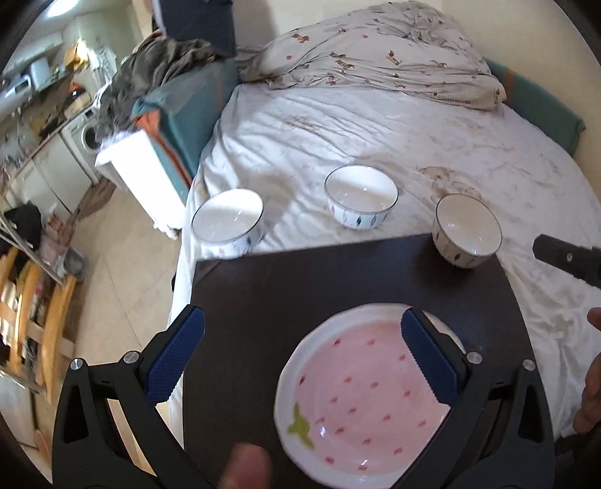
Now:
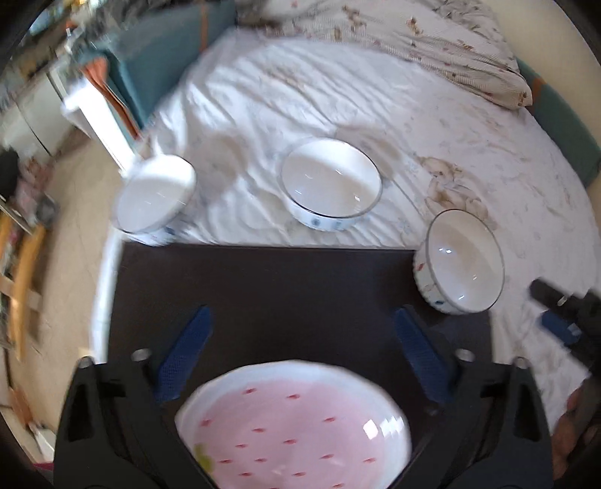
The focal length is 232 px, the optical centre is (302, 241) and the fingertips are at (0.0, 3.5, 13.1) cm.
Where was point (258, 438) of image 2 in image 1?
[348, 387]
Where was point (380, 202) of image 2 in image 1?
[398, 206]
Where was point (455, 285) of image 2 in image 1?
[465, 241]
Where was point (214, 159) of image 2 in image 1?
[265, 193]
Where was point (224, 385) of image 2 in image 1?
[315, 339]
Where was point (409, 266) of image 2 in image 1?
[430, 242]
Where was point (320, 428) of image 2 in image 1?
[397, 366]
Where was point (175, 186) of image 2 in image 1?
[243, 210]
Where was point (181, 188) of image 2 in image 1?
[251, 210]
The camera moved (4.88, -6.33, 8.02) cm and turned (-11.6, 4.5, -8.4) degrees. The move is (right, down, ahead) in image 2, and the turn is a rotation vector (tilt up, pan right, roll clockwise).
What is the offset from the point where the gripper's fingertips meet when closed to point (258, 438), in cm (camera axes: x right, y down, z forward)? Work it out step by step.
Same point in image 1: (348, 387)
Lens distortion: too large to triangulate
Depth by eye ≈ 14.6 cm
Right of the camera ≈ -3.8 cm
Down from the camera ≈ 17.2 cm
From the fingertips = (right, down, depth) − fingertips = (-3.8, 17.2, 14.6) − (0.0, 3.5, 13.1) = (-3.8, 13.7, 1.5) cm
If I closed now, would that point be between the fingertips? no
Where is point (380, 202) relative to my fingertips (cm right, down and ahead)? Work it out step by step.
Same point in image 1: (398, 206)
Lens distortion: small
Corrected for the turn = (398, 206) rotated by (11.6, -4.5, 8.4) degrees = (389, 171)
Parallax in y = 171 − 202 = -31 px
Pixels from centre = 171 − 241 = -70 px
Depth = (focal length × move down − pixels from centre × move ahead) / parallax = (232 × (-6.33) − (-70) × 8.02) / (-31) = (-1468.56 − (-561.4)) / (-31) = -907.16 / (-31) = 29.3 cm
Right of the camera ≈ 10.4 cm
Down from the camera ≈ -5.1 cm
From the fingertips = (right, down, depth) − fingertips = (10.4, -5.1, 29.3) − (0.0, 3.5, 13.1) = (10.4, -8.6, 16.2) cm
If I closed now, would that point be between the fingertips? no
